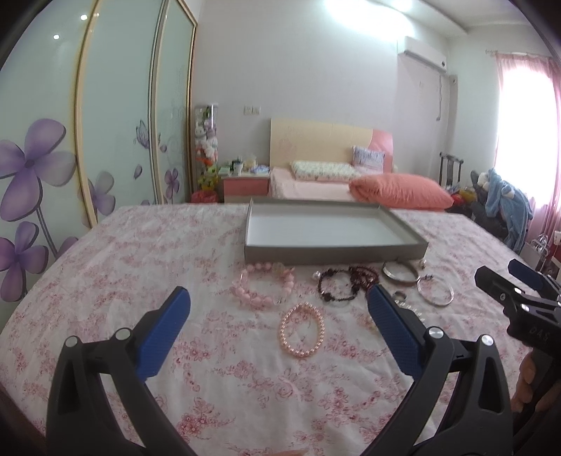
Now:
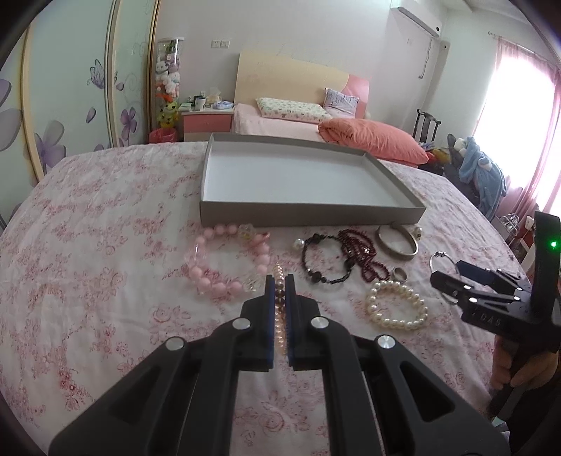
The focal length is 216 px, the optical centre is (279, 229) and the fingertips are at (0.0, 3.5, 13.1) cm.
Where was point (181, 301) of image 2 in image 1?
[228, 309]
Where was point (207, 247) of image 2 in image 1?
[249, 277]
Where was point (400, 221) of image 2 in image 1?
[405, 257]
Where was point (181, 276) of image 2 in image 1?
[229, 294]
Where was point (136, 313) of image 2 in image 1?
[193, 315]
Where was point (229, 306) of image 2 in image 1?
[262, 313]
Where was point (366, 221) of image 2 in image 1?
[375, 258]
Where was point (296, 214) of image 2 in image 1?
[318, 254]
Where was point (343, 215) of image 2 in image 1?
[356, 254]
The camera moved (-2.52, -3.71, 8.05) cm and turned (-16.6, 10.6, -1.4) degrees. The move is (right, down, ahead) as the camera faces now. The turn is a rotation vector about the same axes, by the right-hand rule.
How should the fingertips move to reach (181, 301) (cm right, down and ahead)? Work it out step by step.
Same point in image 1: (228, 309)
Lens distortion: noticeable, but triangulation still works here
Corrected for the turn = (228, 309) rotated by (16.6, -10.6, 1.4) degrees = (187, 244)
Shift in y = 244 - 301 = -57 px
Pixels from centre = 244 - 229 = 15 px
Depth = (focal length * move down - pixels from centre * move ahead) / shift = (216 * (-3.71) - 15 * 8.05) / (-57) = (-801.36 - 120.75) / (-57) = -922.11 / (-57) = 16.2 cm
Right of the camera: about -8.3 cm
Down from the camera: about 6.1 cm
From the fingertips = (right, down, depth) - fingertips = (-8.3, 6.1, 16.2) - (0.0, 3.5, 13.1) = (-8.3, 2.6, 3.1) cm
If I closed now, would that point be between the fingertips? no
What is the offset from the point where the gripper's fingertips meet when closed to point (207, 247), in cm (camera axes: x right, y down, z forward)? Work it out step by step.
Same point in image 1: (249, 277)
Lens distortion: small
Corrected for the turn = (249, 277) rotated by (16.6, -10.6, 1.4) degrees = (207, 213)
Shift in y = 213 - 247 = -34 px
Pixels from centre = 213 - 229 = -16 px
Depth = (focal length * move down - pixels from centre * move ahead) / shift = (216 * (-3.71) - (-16) * 8.05) / (-34) = (-801.36 - (-128.8)) / (-34) = -672.56 / (-34) = 19.8 cm
Right of the camera: about -6.9 cm
Down from the camera: about 1.8 cm
From the fingertips = (right, down, depth) - fingertips = (-6.9, 1.8, 19.8) - (0.0, 3.5, 13.1) = (-6.9, -1.7, 6.7) cm
If I closed now, would that point be between the fingertips? no
